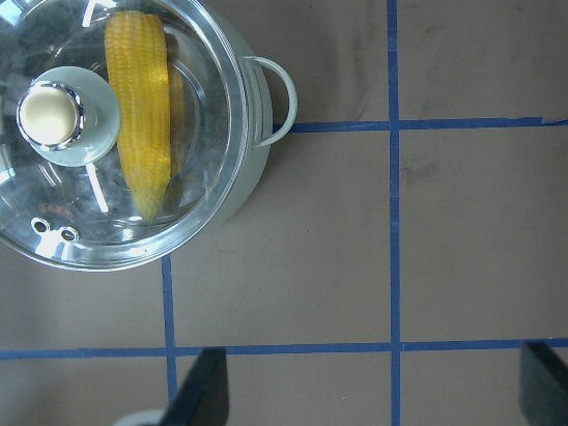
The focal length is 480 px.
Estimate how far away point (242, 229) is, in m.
0.506
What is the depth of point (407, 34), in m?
0.487
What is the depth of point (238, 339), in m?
0.517
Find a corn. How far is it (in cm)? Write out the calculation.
Position in the image: (137, 63)
Endpoints: (133, 12), (149, 220)
Size in the image = √((149 − 133)² + (220 − 12)²) = 209 px
Physical size ≈ 16.6 cm
Depth = focal length × physical size ÷ size in the image = 480 × 16.6 ÷ 209 = 38.1 cm
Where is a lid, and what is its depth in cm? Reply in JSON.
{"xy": [93, 203], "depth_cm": 37.9}
